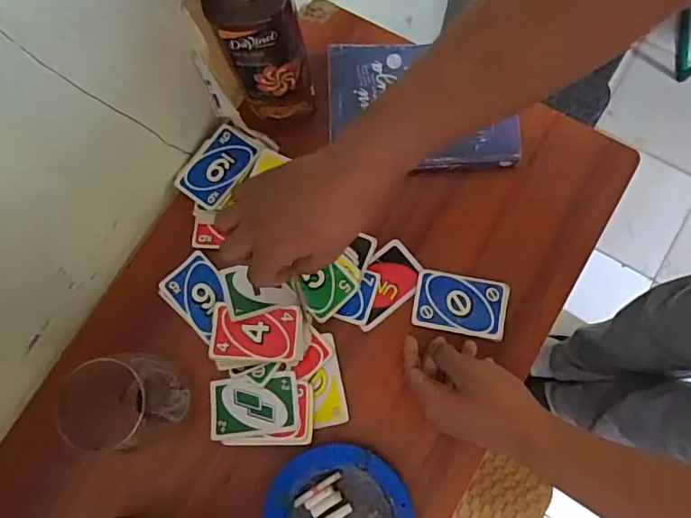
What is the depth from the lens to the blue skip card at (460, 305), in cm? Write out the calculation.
Edges: (414, 297), (506, 313)
Actual span across the view ≈ 9.1 cm
Apparent span = √((506 - 414)² + (313 - 297)²) = 93 px
Focal length ≈ 510 px
Distance from the camera = focal length × actual span / apparent span = 510 × 9.1 / 93 = 49.9 cm
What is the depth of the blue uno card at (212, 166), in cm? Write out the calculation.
Edges: (245, 134), (191, 199)
Actual span across the view ≈ 8.9 cm
Apparent span = √((245 - 191)² + (199 - 134)²) = 85 px
Distance from the camera = focal length × actual span / apparent span = 510 × 8.9 / 85 = 53.4 cm
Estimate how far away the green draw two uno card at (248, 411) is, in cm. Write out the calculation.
Edges: (210, 411), (297, 401)
Actual span across the view ≈ 8.4 cm
Apparent span = √((297 - 210)² + (411 - 401)²) = 88 px
Distance from the camera = focal length × actual span / apparent span = 510 × 8.4 / 88 = 48.7 cm
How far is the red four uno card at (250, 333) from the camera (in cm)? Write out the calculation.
Edges: (211, 332), (302, 336)
Actual span across the view ≈ 8.9 cm
Apparent span = √((302 - 211)² + (336 - 332)²) = 91 px
Distance from the camera = focal length × actual span / apparent span = 510 × 8.9 / 91 = 49.9 cm
